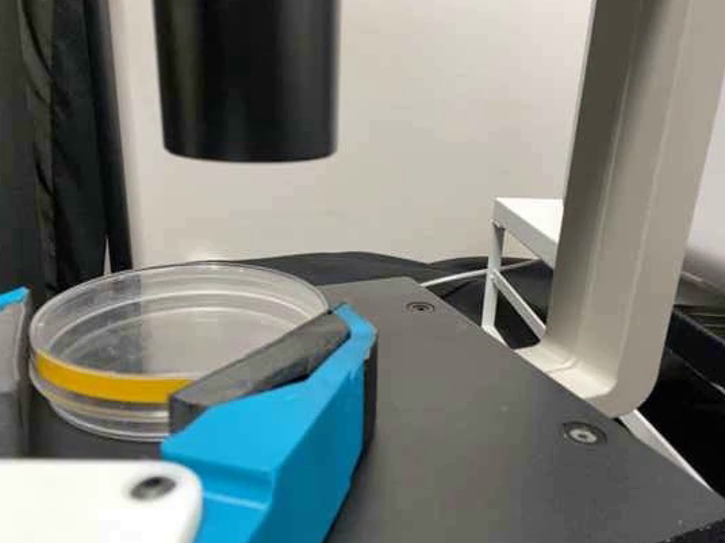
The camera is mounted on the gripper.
Prompt: Could you estimate how far point [475, 81] is from the camera? Roughly is fine. Don't use digits.
Response: Thirty-five inches.

Prompt: Who's closer to the camera, point [583, 112] or point [72, 22]?
Response: Point [583, 112].

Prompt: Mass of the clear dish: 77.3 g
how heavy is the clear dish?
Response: 77.3 g

Prompt: From where this photo was taken, how far away is the black cylinder located at [246, 54]? Roughly is fine. Don't use digits.
Response: Five inches.

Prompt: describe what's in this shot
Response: A blue gripper with dark pads is around a clear round dish with a yellow band, on a dark platform beneath a black cylinder.

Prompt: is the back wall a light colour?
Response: Yes, it's light.

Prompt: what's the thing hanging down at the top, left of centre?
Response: It's a black cylinder that looks like a lens barrel.

